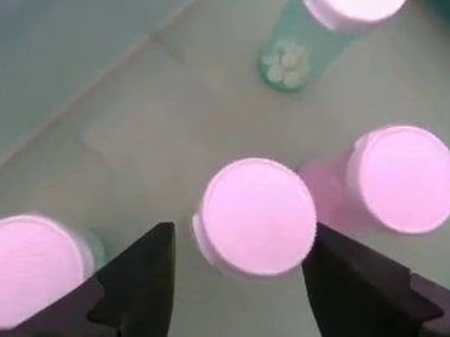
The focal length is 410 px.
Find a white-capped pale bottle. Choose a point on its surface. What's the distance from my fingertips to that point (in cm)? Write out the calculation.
Where the fingertips would meet: at (245, 244), depth ~ 10.9 cm
White-capped pale bottle: at (253, 214), depth ~ 8.4 cm
Ahead = object depth - fingertip depth = 8.4 - 10.9 = -2.5 cm
Right of the fingertips ~ -0.1 cm
Down from the fingertips ~ -1.0 cm
Distance = sqrt(ahead**2 + right**2 + down**2) = sqrt((-2.5)**2 + (-0.1)**2 + (-1.0)**2) = 2.7 cm
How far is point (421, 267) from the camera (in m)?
0.149
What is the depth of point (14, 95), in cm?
14.2
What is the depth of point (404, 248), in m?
0.150
